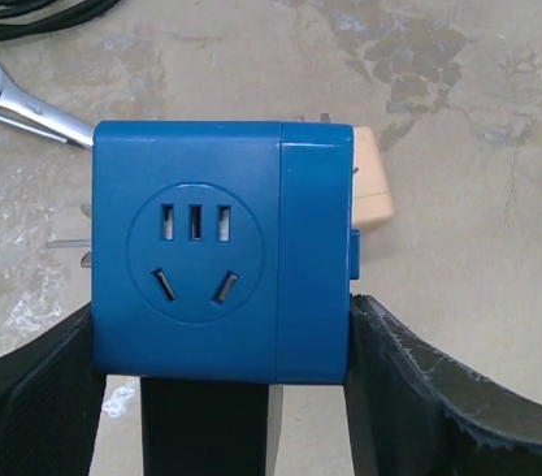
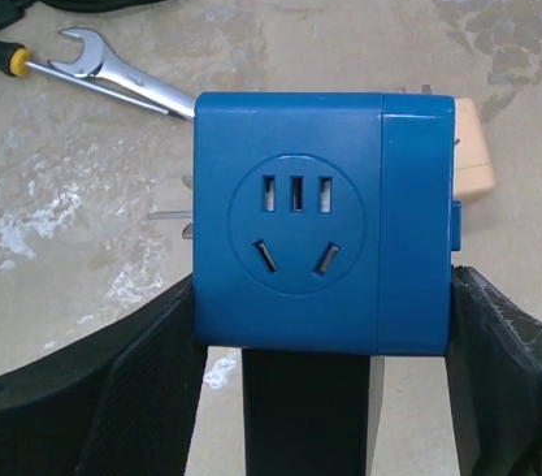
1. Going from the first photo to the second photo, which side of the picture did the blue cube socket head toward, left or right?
right
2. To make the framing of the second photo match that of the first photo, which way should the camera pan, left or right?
right
